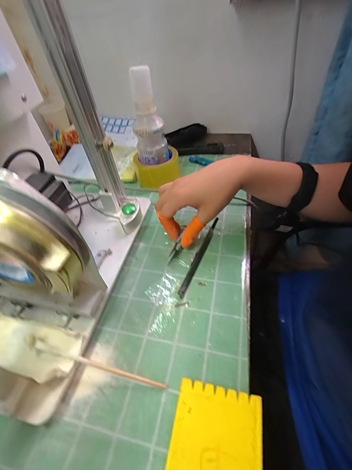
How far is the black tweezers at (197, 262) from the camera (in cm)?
36.7
